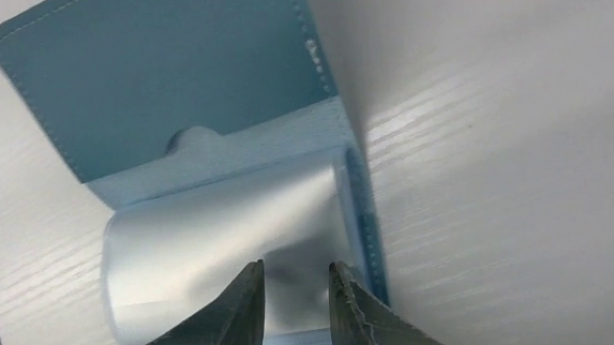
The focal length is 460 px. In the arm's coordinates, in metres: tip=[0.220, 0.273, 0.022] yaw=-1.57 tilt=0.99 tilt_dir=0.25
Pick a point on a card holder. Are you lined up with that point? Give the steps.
Card holder: pixel (162, 63)
Going straight down, the gripper lands at: (304, 268)
Offset right in the picture ≈ -0.037 m
Offset up in the picture ≈ 0.066 m
Picture right, in the arm's axes = (cos(yaw), sin(yaw)) = (cos(-1.57), sin(-1.57)) = (0.001, -1.000)
Picture up, in the arm's axes = (-sin(yaw), cos(yaw)) = (1.000, 0.001)
Move = offset right × picture right + offset up × picture up = -0.037 × (0.001, -1.000) + 0.066 × (1.000, 0.001) = (0.066, 0.037) m
Target = tip + move = (0.220, 0.273) + (0.066, 0.037) = (0.286, 0.310) m
Distance to move = √(0.066² + 0.037²) = 0.076 m
Lined up (within 0.02 m)? 0.076 ≥ 0.02, so no
